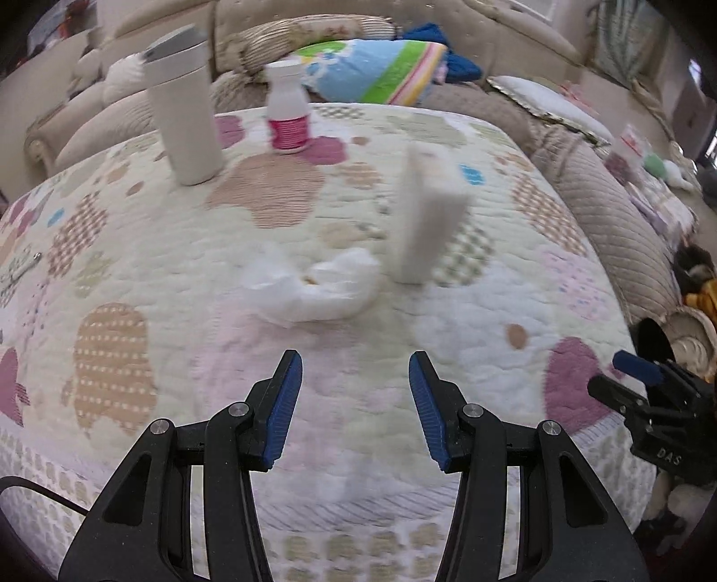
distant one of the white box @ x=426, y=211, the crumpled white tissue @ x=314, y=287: crumpled white tissue
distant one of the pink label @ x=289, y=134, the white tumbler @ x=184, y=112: pink label
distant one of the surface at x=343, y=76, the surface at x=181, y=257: surface at x=343, y=76
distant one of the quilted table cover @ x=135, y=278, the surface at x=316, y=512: quilted table cover @ x=135, y=278
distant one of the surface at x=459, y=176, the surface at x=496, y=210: surface at x=496, y=210
